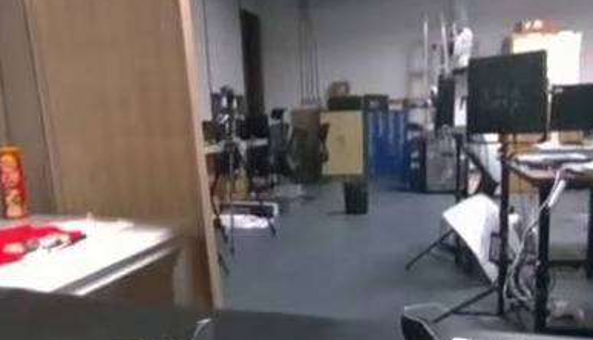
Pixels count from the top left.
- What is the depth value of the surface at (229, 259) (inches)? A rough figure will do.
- 148 in
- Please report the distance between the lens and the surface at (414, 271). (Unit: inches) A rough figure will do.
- 129 in
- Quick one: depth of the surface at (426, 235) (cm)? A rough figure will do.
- 422 cm
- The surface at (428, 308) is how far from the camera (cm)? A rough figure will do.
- 263 cm
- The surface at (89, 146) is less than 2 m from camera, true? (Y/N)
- Y
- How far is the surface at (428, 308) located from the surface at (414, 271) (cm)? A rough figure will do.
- 64 cm
